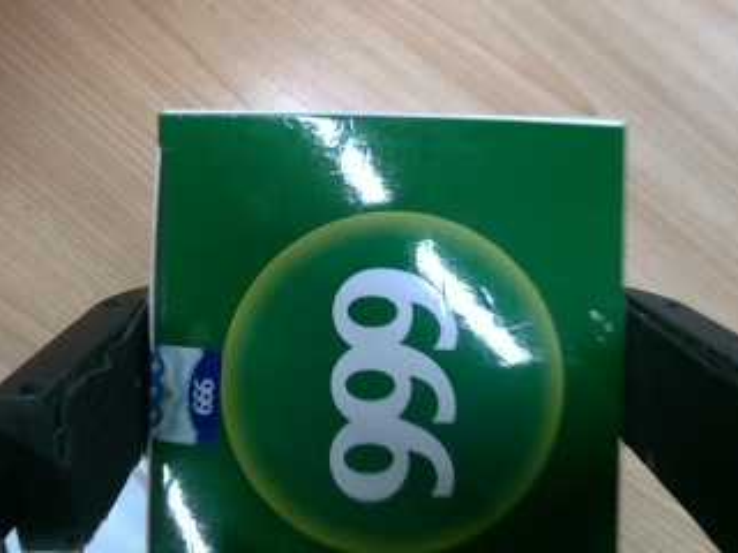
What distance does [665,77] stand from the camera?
162 mm

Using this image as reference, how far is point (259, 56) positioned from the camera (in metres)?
0.153

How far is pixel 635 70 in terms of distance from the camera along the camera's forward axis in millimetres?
161

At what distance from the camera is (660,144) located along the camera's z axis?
162mm

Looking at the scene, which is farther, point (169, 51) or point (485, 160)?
point (169, 51)

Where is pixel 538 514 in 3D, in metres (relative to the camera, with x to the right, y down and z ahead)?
(0.025, 0.035, 0.076)

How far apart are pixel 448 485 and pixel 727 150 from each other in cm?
15.1

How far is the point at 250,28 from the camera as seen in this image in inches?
6.01

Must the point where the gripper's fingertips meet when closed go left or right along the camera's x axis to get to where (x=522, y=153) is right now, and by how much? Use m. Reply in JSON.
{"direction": "right", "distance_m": 0.021}

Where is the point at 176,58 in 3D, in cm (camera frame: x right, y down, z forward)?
(-6.0, -6.7, 15.1)

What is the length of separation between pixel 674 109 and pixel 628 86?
1.6 cm

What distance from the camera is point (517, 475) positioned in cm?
7.6

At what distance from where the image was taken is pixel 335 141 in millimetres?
75

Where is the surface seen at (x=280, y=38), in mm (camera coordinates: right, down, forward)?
(-28, -74, 153)

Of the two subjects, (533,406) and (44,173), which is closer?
(533,406)

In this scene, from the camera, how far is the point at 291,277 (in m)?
0.075

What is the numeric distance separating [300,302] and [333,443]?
0.071ft

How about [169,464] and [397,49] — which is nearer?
[169,464]

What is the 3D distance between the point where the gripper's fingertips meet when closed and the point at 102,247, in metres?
0.093

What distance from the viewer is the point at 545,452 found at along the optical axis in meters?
0.076

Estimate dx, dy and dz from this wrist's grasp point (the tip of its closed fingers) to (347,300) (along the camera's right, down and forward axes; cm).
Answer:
(-0.5, -0.3, -3.7)

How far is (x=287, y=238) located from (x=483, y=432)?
4.1 centimetres

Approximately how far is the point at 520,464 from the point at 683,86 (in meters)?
0.144

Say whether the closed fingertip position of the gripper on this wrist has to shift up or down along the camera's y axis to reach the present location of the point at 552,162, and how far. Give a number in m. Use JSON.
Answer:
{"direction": "up", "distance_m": 0.024}
